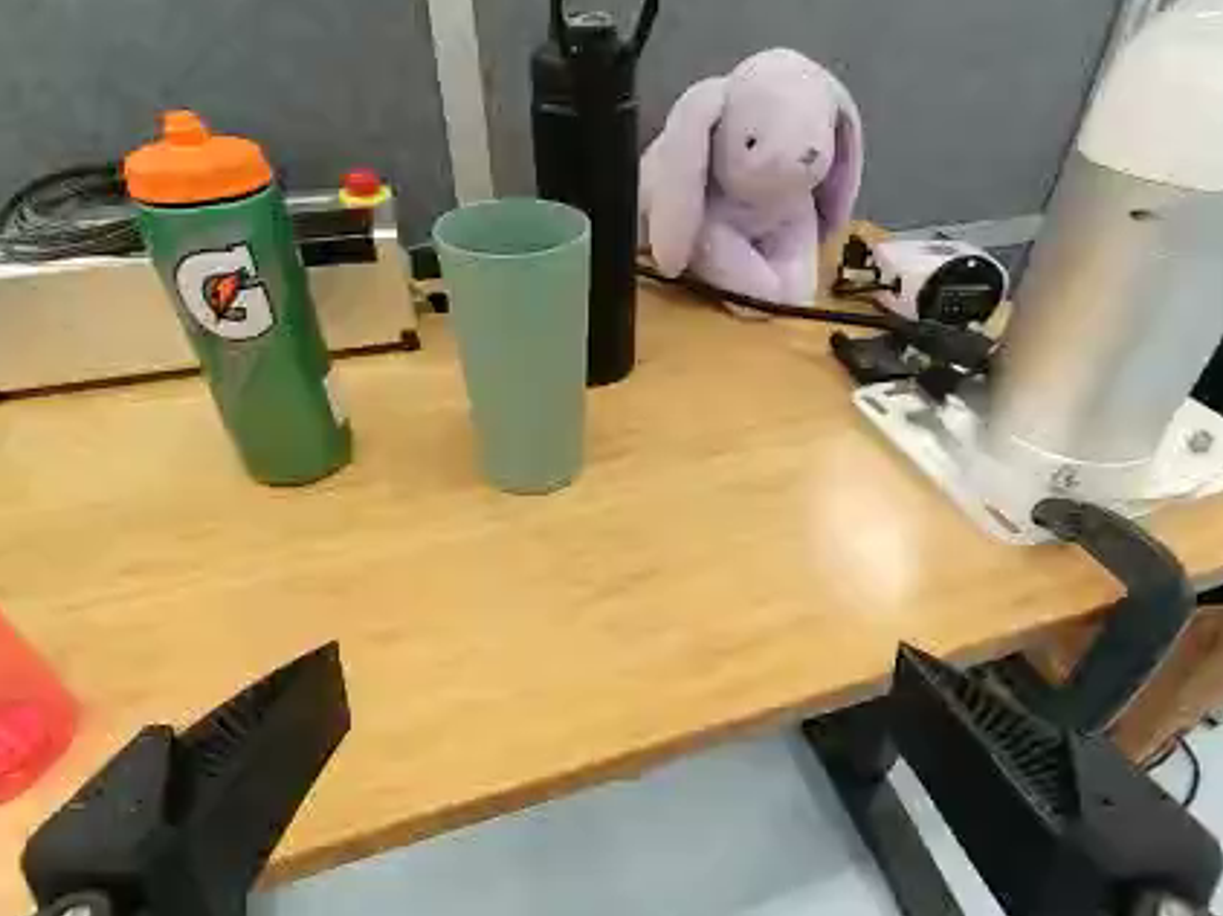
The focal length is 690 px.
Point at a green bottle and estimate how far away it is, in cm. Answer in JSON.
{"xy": [262, 398], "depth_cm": 42.2}
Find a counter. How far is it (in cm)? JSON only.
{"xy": [421, 636], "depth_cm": 37.5}
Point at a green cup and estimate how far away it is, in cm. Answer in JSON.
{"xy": [523, 363], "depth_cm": 39.2}
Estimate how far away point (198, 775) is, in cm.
13.0
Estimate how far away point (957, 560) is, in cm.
41.9
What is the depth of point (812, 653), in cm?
36.6
